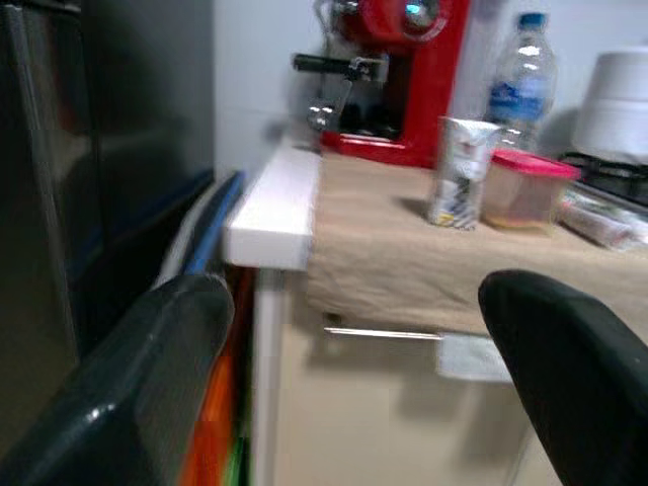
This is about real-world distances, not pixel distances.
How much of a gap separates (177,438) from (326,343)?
0.32 metres

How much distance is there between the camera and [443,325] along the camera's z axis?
354 mm

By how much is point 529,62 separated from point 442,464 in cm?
46.1

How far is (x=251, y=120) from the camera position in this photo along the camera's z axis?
0.79 meters

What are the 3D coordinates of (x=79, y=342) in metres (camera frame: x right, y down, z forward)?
(-0.223, 0.091, 0.370)

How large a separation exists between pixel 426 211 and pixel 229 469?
15.15 inches

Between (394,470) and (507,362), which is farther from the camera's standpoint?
(394,470)

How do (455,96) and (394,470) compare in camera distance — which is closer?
(394,470)

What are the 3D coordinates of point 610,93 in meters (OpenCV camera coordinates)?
(0.432, -0.226, 0.626)

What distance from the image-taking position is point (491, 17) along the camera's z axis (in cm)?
62.5

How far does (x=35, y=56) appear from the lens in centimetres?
27.7

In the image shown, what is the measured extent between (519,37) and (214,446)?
0.54 m

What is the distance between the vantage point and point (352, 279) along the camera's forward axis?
1.110ft

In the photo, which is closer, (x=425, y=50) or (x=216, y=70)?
(x=425, y=50)

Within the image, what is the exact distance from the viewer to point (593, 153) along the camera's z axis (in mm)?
654

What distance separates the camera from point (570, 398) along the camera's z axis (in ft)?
0.23

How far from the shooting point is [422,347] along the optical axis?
0.39m

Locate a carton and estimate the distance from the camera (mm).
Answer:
(457, 172), 351 mm
